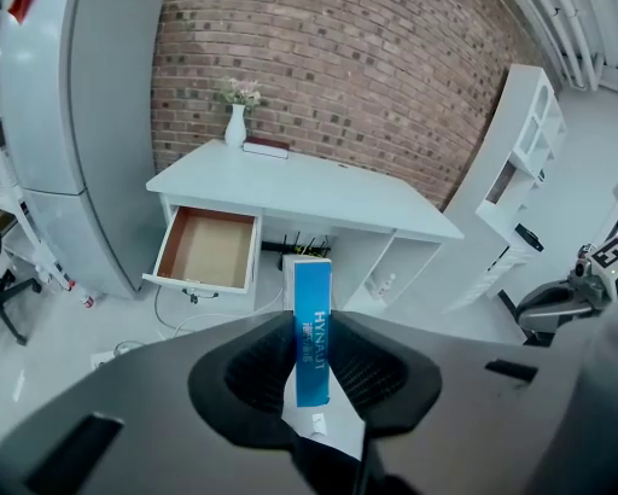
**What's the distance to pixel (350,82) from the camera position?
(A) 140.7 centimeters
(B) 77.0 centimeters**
(B)

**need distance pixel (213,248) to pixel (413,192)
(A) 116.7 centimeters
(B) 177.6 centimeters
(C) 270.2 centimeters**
(A)

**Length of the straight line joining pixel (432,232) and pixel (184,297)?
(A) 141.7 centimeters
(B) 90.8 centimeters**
(A)

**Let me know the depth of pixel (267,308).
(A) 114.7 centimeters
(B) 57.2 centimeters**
(A)

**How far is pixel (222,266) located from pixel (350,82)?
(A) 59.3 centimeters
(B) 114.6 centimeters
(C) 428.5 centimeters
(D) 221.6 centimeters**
(B)

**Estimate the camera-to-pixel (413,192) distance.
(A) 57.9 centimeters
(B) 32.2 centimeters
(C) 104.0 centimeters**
(C)

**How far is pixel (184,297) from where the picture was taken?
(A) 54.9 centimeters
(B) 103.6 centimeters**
(B)

